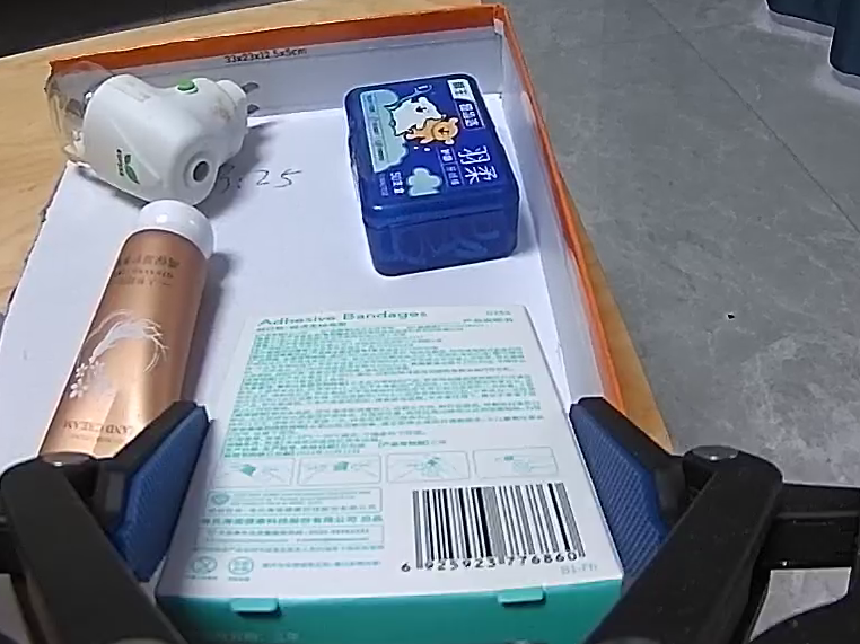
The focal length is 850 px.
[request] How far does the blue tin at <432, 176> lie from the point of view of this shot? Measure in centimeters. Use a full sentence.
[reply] The blue tin at <432, 176> sits 31.1 cm from the camera.
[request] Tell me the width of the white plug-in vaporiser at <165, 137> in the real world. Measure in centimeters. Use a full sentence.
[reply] The real-world width of the white plug-in vaporiser at <165, 137> is close to 4.8 cm.
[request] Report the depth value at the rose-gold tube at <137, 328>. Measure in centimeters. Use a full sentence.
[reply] The estimated depth of the rose-gold tube at <137, 328> from the camera is 27.8 cm.
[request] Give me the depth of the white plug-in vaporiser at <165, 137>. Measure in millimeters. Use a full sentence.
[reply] The camera is separated from the white plug-in vaporiser at <165, 137> by 337 mm.
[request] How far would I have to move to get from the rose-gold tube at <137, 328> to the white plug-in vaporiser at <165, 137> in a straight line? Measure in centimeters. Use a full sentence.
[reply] From the rose-gold tube at <137, 328> to the white plug-in vaporiser at <165, 137> it is 9.3 cm.
